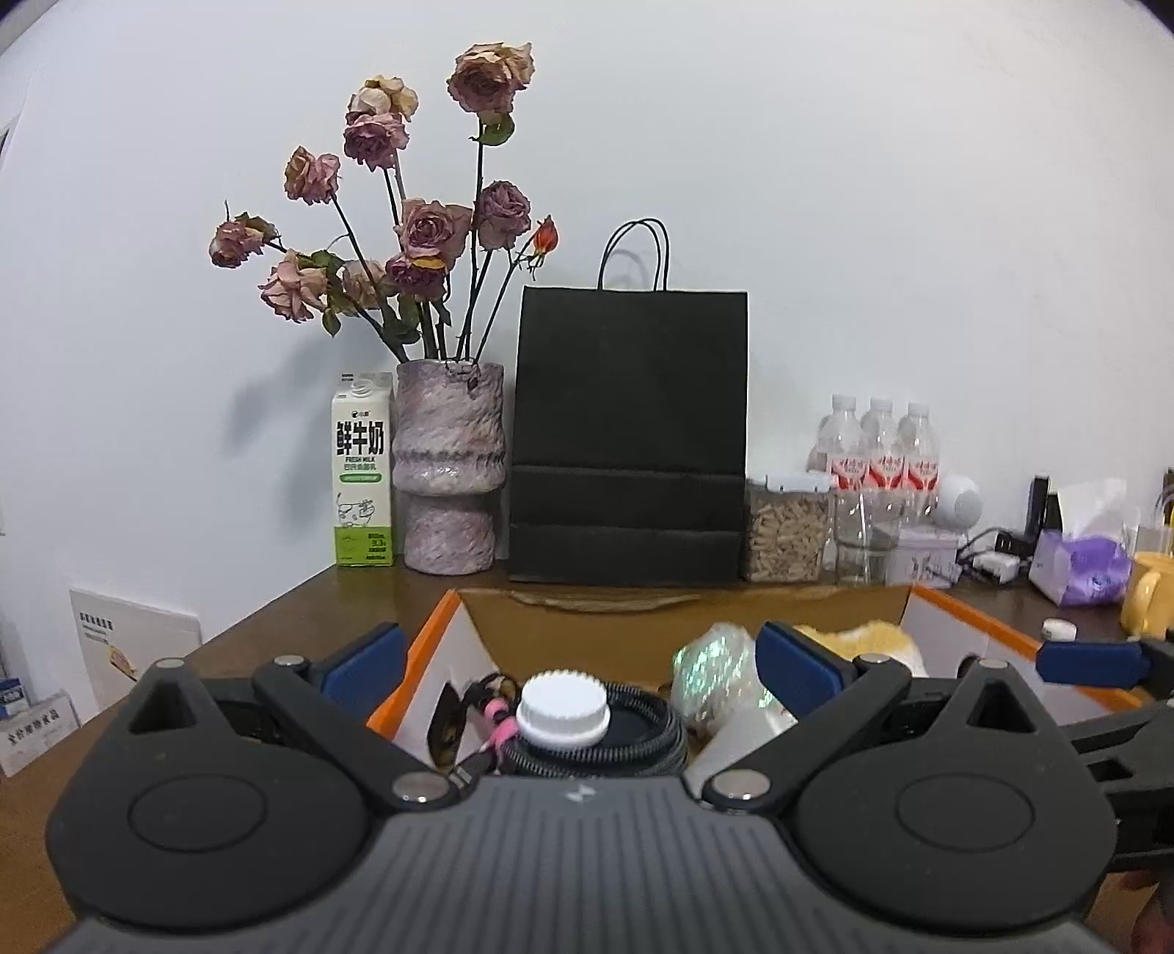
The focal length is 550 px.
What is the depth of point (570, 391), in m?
0.598
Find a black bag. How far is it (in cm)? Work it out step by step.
Position in the image: (629, 405)
Edges: (515, 398), (746, 406)
Size in the image = √((746 − 515)² + (406 − 398)²) = 231 px
Real size ≈ 25.5 cm
Depth = focal length × real size ÷ size in the image = 550 × 25.5 ÷ 231 = 60.7 cm
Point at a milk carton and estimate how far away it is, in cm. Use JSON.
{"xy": [360, 409], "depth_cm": 61.7}
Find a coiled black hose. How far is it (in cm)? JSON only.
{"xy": [662, 750], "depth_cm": 22.4}
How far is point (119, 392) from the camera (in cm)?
72.7
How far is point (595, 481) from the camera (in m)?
0.603
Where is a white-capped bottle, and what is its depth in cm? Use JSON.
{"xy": [837, 439], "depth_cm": 66.7}
